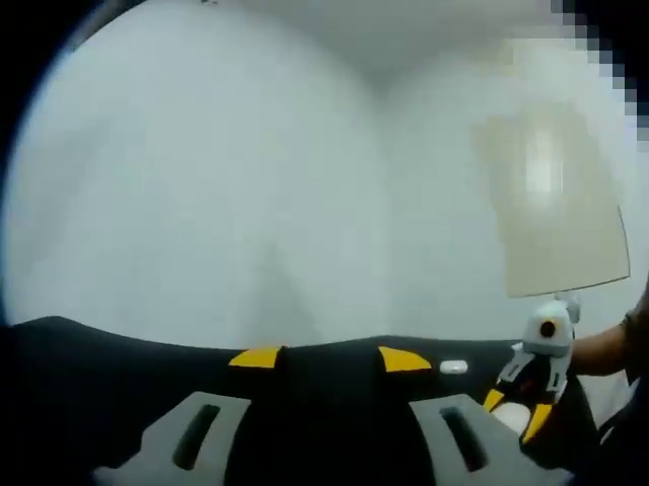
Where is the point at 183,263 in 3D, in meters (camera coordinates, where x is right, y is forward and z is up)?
(-0.353, 0.421, -0.031)

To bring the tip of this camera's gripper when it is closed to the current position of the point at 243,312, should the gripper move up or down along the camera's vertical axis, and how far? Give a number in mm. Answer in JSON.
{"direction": "down", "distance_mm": 110}

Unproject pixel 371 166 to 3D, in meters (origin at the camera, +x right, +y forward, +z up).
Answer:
(0.182, 0.912, 0.383)

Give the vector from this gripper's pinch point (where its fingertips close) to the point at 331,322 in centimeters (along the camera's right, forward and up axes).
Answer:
(0.0, 56.8, -19.1)

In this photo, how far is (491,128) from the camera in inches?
22.86

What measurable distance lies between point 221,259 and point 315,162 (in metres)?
0.46

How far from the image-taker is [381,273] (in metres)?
0.89

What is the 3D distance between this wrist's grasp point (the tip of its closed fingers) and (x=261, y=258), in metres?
0.47

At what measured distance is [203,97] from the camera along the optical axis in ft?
1.47

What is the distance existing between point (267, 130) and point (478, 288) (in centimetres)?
89.2

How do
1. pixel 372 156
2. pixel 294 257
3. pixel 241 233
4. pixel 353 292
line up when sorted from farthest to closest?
1. pixel 372 156
2. pixel 353 292
3. pixel 294 257
4. pixel 241 233

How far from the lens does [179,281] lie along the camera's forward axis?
41.0 cm

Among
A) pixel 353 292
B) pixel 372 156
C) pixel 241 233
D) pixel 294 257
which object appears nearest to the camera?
pixel 241 233

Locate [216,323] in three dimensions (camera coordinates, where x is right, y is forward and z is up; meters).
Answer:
(-0.287, 0.457, -0.181)

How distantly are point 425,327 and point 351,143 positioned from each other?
0.82 metres

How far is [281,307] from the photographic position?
58.2 cm

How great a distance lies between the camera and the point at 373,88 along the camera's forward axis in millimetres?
1061

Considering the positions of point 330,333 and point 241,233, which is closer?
point 241,233

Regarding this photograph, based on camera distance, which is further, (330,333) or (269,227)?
(330,333)

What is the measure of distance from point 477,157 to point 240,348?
1041 millimetres

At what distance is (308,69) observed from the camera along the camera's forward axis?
74.0cm

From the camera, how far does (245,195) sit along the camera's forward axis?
544mm

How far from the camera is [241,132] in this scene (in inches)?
21.21

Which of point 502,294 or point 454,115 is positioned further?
point 454,115

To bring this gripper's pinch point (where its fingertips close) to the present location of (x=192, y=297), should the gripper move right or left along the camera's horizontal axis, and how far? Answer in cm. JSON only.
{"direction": "left", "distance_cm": 33.1}

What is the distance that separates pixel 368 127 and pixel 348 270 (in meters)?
0.73

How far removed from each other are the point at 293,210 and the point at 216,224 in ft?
0.79
